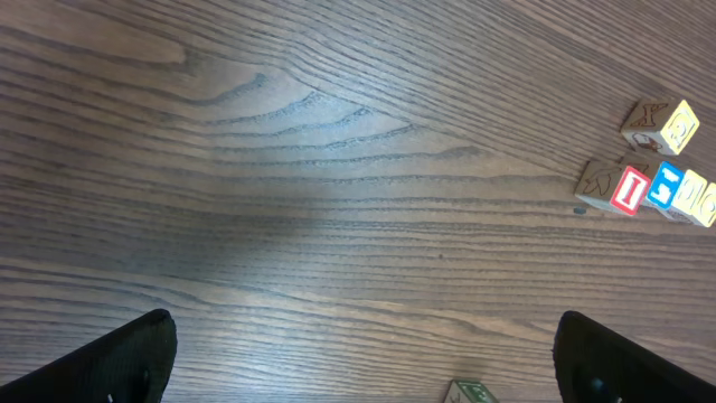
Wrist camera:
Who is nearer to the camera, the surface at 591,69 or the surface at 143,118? The surface at 143,118
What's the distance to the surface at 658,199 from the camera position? 271 mm
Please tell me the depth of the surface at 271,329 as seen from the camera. 228 mm
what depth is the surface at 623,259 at 321 mm
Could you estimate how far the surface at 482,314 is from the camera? 281 mm
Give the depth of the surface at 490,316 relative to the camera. 284 mm
